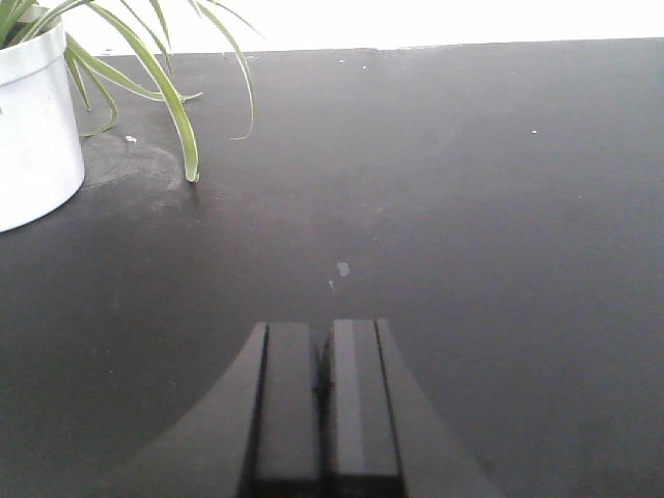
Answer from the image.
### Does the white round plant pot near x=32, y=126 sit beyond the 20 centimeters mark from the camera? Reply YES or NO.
YES

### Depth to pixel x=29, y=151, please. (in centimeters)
roughly 36.9 centimeters

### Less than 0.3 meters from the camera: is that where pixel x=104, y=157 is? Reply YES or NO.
NO

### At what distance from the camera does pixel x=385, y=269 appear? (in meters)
roughly 0.341 meters

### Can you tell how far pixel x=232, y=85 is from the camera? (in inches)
roughly 24.8 inches

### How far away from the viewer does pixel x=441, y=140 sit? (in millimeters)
roughly 491 millimeters

